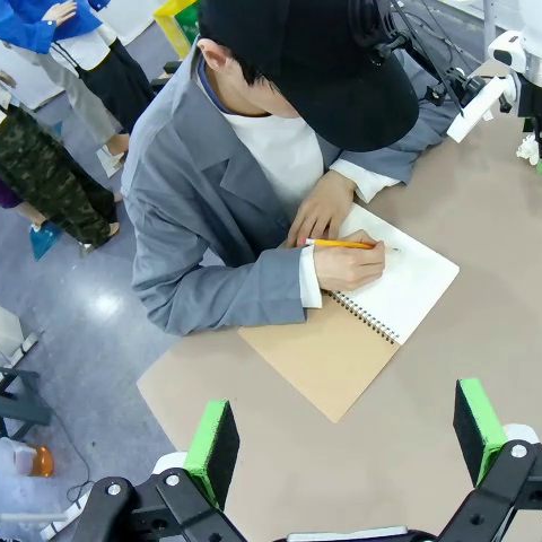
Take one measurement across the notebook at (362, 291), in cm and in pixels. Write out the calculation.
Actual size ≈ 27.8 cm
Endpoints: (286, 378), (411, 237)
Size in pixels = √((411 - 286)² + (378 - 237)²) = 188 px
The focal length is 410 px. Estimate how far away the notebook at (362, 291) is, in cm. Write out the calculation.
Distance = focal length × actual size / size in pixels = 410 × 27.8 / 188 = 60.6 cm
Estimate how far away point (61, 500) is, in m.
1.480
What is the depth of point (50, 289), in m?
1.983
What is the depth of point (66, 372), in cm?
174.2
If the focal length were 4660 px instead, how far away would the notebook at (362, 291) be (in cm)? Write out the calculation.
Distance = focal length × actual size / size in pixels = 4660 × 27.8 / 188 = 689.1 cm
